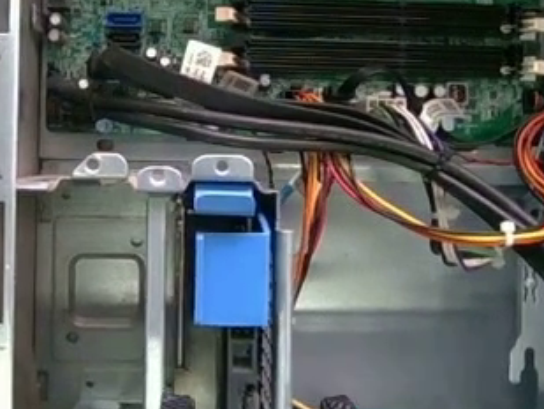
Q1. For the spot at (85, 217) and the spot at (418, 150), whose distance to the camera is larger?
A1. Looks like the spot at (85, 217).

Q2. Could you check which is nearer to the camera, the spot at (150, 106) or the spot at (303, 30)?
A2. That would be the spot at (150, 106).

Q3. hey which is further back, the spot at (164, 124) or the spot at (0, 99)
A3. Probably the spot at (164, 124).

Q4. The spot at (483, 89): more than 20 cm from the lens or not? (yes/no)
A4. yes

Q5. How far are the spot at (0, 99) and the spot at (303, 30) from each other?
A5. ~18.5 cm

Q6. Say how far the spot at (164, 124) is from the spot at (418, 150).
A6. It's about 10.2 cm.

Q7. how far the spot at (85, 217) from the spot at (483, 89)
A7. They're about 20.8 cm apart.

